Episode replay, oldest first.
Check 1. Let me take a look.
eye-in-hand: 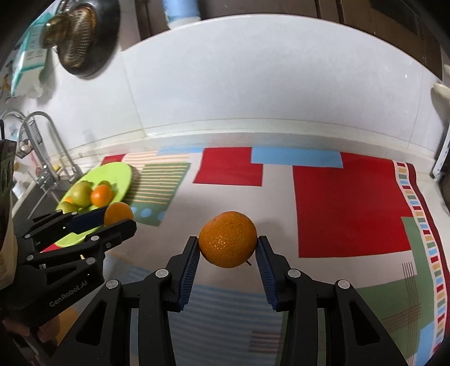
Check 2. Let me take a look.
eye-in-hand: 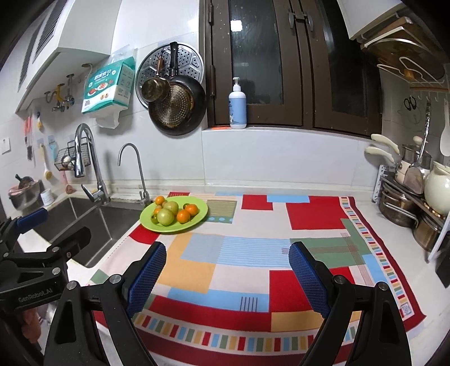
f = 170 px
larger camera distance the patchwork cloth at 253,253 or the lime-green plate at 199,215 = The lime-green plate.
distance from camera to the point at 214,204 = 60.3 centimetres.
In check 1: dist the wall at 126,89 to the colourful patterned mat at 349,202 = 44.1 centimetres.
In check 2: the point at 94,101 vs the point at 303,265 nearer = The point at 303,265.
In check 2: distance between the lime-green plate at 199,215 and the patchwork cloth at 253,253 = 20.7 centimetres.
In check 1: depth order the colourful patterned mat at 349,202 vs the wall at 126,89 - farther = The wall.
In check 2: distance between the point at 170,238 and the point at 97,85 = 67.3 centimetres.
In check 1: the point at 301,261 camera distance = 15.7 centimetres.
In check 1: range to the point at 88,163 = 41.6 centimetres.
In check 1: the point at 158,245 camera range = 19.1 centimetres.
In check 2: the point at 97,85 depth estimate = 44.8 centimetres.
